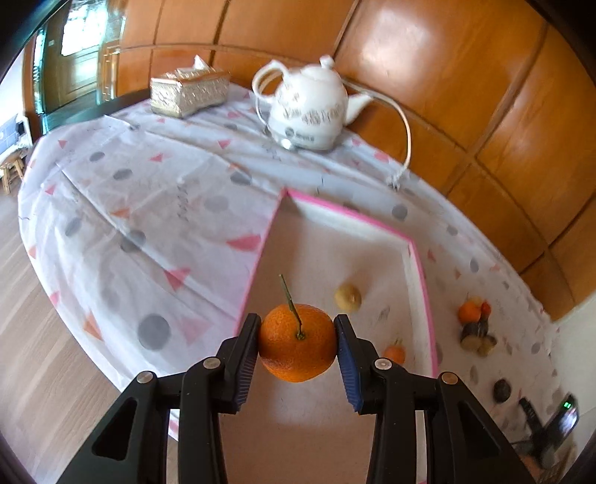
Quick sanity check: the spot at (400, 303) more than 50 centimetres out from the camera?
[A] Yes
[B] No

B

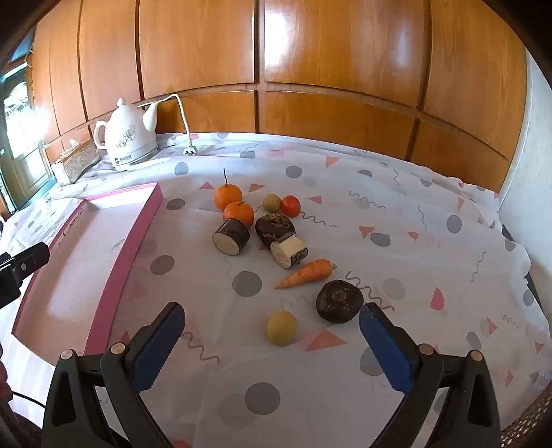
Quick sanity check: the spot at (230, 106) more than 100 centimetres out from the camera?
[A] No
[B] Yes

A

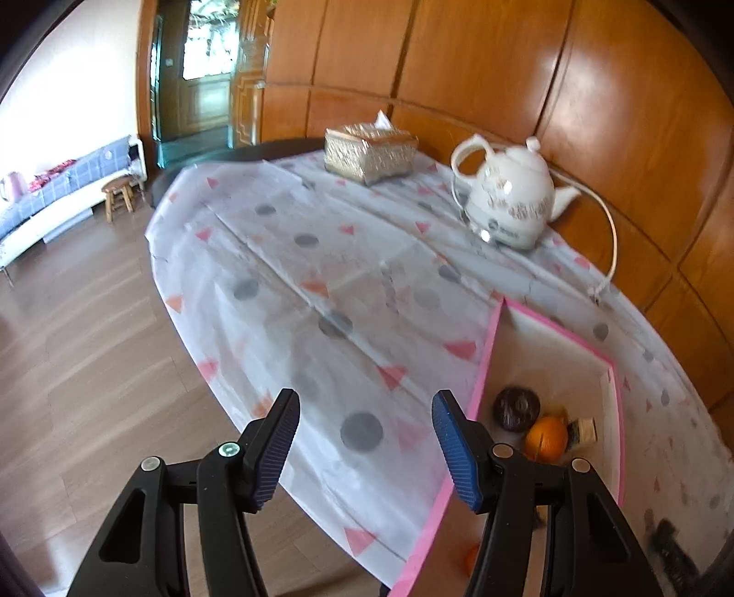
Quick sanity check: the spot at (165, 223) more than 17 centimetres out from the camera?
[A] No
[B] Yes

B

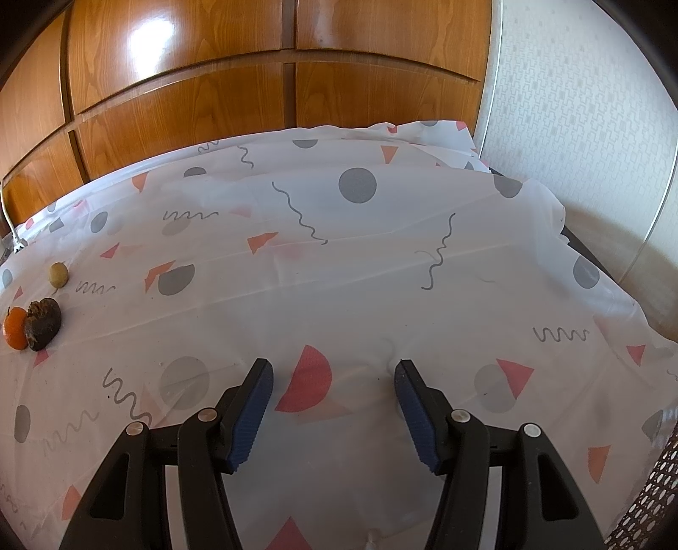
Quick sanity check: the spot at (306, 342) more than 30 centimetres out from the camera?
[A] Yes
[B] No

B

